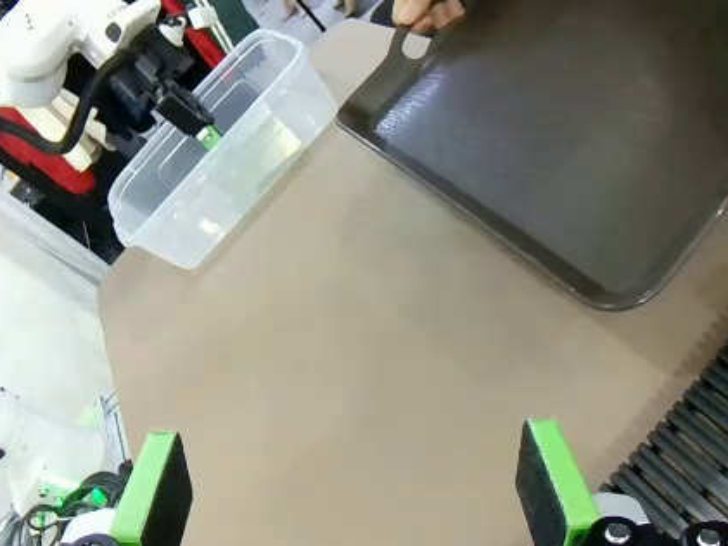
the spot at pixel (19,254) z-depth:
73.3 inches
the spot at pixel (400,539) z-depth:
16.2 inches
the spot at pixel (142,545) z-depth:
4.4 inches
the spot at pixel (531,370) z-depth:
16.7 inches
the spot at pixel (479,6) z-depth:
22.9 inches
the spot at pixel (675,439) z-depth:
12.5 inches
